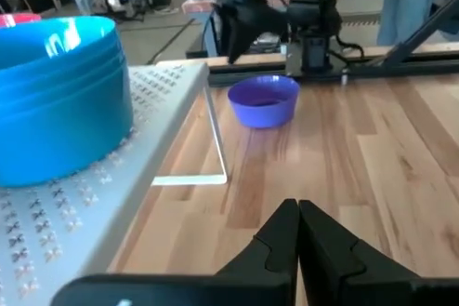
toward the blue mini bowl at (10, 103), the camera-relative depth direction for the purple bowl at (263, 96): closer
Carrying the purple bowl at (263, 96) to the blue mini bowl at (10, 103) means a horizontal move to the left in the frame.
